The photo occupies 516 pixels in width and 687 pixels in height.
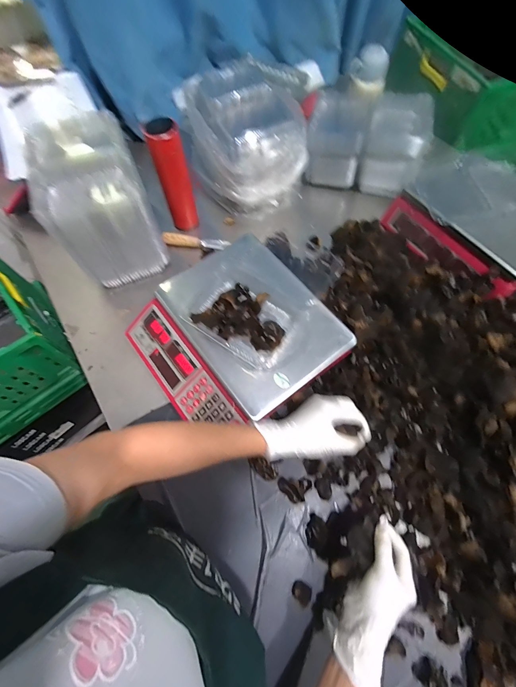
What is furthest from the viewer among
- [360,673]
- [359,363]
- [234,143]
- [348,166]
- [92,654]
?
[348,166]

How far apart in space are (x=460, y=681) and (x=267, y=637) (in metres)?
0.257

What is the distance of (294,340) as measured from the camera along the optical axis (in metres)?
0.503

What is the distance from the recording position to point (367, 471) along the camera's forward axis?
508 millimetres

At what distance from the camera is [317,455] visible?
15.60 inches

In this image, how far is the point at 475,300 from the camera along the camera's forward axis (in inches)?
22.58

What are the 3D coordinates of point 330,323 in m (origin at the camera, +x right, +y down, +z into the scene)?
(0.124, -0.035, 0.511)

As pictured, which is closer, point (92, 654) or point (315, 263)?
point (92, 654)

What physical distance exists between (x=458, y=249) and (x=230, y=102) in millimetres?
559

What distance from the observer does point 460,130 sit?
80.4 cm

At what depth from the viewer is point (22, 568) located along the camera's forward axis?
0.622 feet

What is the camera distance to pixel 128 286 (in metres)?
0.673

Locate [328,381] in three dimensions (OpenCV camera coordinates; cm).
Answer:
(13.0, 7.0, 55.6)

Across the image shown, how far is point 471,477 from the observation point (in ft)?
1.492

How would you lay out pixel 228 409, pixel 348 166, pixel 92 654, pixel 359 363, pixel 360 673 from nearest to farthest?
pixel 92 654
pixel 360 673
pixel 228 409
pixel 359 363
pixel 348 166

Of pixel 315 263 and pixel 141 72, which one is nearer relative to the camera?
pixel 315 263

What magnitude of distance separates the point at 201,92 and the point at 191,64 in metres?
0.362

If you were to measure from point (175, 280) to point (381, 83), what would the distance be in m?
0.735

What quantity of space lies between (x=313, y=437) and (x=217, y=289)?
11.04 inches

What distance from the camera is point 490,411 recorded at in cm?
46.1

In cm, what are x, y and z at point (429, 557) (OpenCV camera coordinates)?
(25.3, 31.6, 44.2)

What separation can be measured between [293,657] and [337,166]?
941 millimetres
